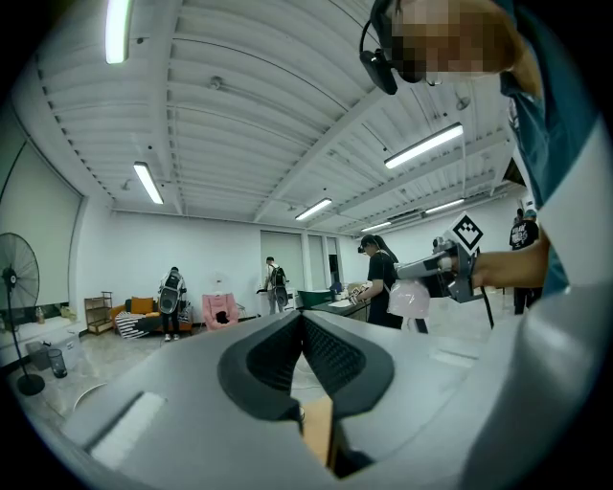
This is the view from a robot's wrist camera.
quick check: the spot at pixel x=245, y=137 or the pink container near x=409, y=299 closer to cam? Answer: pink container near x=409, y=299
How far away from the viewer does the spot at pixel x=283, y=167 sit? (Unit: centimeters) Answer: 223.7
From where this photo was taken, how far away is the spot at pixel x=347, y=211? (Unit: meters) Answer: 4.316
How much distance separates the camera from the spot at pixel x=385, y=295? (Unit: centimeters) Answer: 112.9
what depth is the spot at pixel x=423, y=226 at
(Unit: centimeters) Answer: 445.6
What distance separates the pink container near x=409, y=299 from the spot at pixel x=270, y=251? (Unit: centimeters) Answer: 435.8
